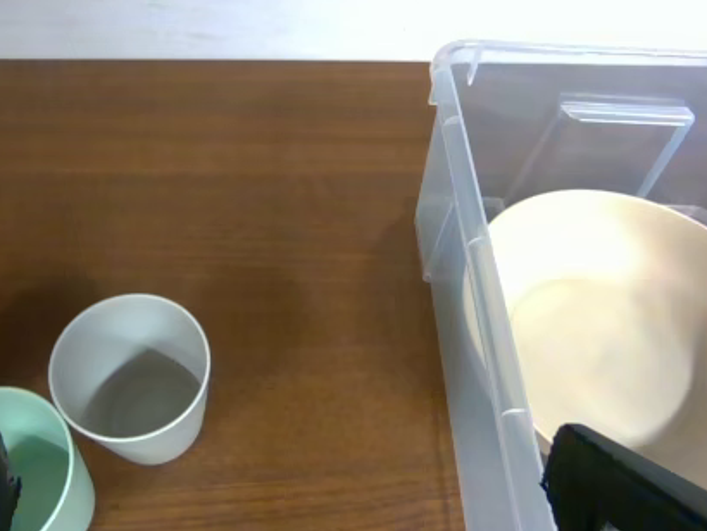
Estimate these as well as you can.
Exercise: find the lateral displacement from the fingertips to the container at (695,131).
right by 28.1 cm
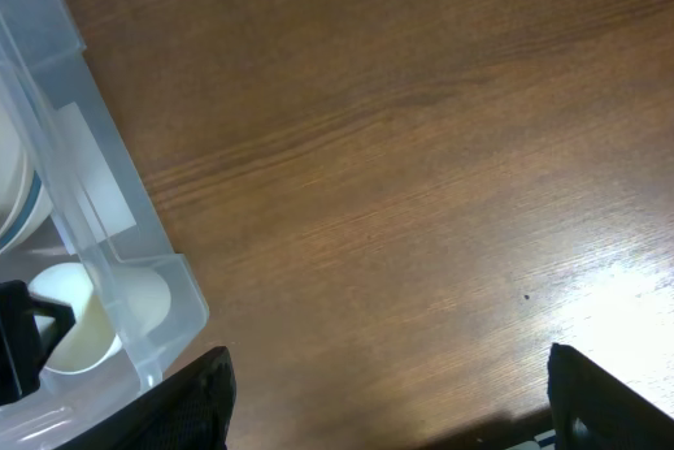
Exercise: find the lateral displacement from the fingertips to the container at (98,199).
left by 26.4 cm
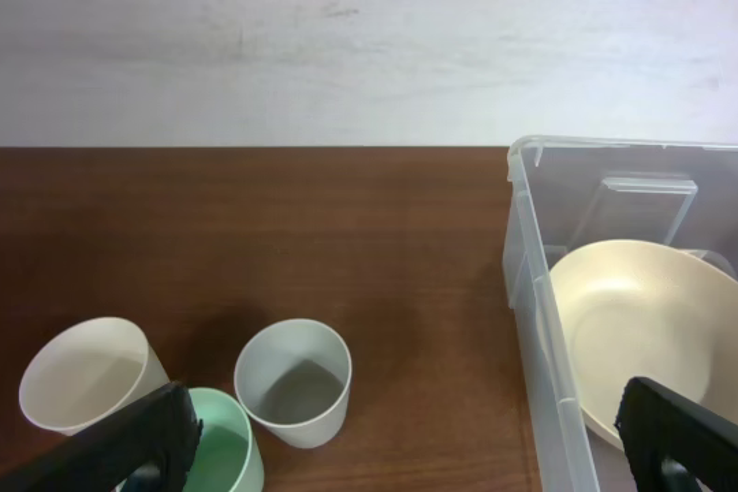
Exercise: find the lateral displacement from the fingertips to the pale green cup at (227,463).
left by 13.7 cm
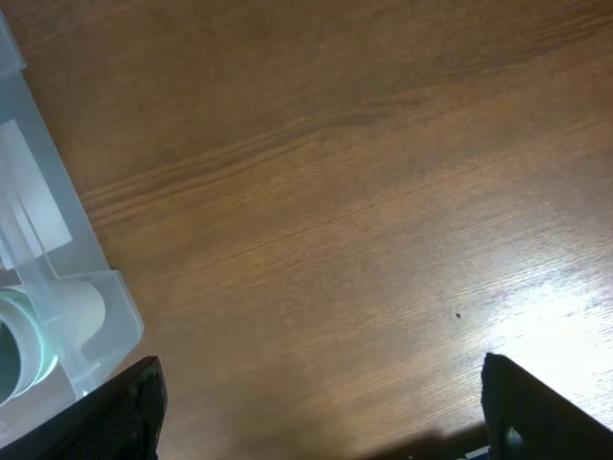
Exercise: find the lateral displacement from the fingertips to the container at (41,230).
left by 25.7 cm
